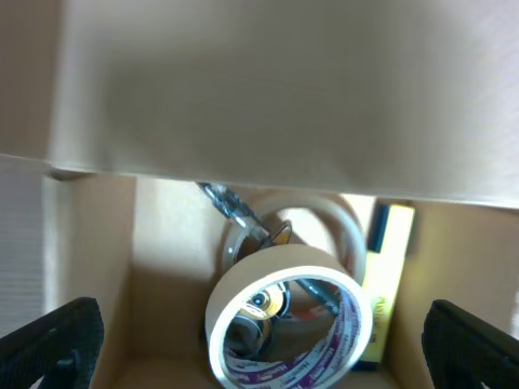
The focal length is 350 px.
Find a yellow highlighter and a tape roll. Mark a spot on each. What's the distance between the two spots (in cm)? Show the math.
Yellow highlighter: at (388, 242), depth ≈ 22.5 cm
Tape roll: at (280, 264), depth ≈ 17.6 cm
Gap in the image plane ≈ 7.2 cm
Depth gap = 22.5 − 17.6 = 4.9 cm
Total distance = √(gap in the image plane² + depth gap²) = √(7.2² + 4.9²) = 8.7 cm
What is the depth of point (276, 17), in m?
0.127
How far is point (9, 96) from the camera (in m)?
0.205
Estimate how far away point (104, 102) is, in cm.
12.3
